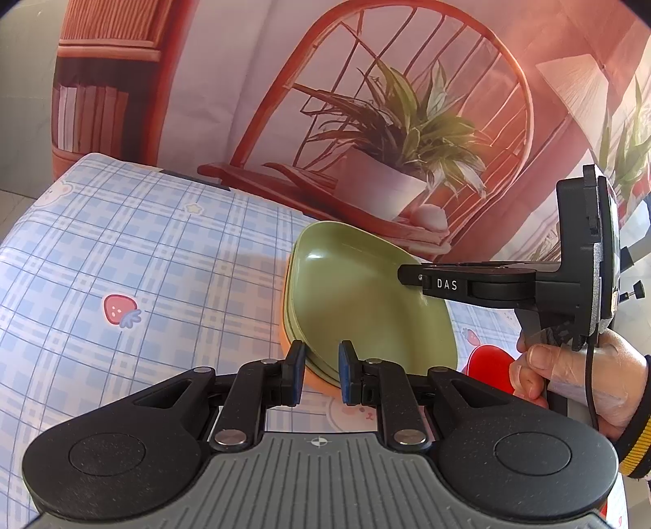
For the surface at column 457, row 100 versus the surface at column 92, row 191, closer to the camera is the surface at column 92, row 191.
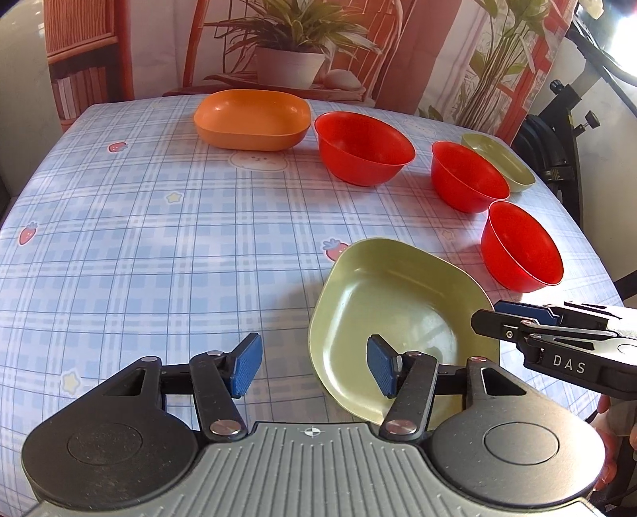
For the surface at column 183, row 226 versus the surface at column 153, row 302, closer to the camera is the surface at column 153, row 302.
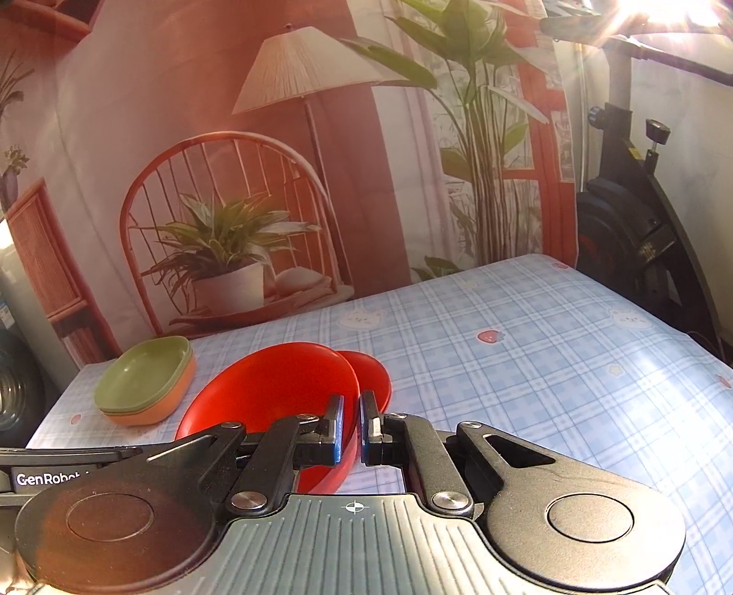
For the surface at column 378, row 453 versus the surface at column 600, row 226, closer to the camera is the surface at column 378, row 453.
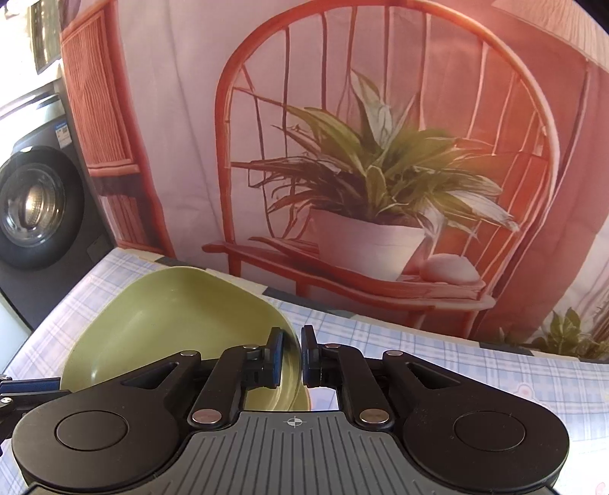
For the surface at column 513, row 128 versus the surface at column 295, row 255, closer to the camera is the surface at column 513, row 128.
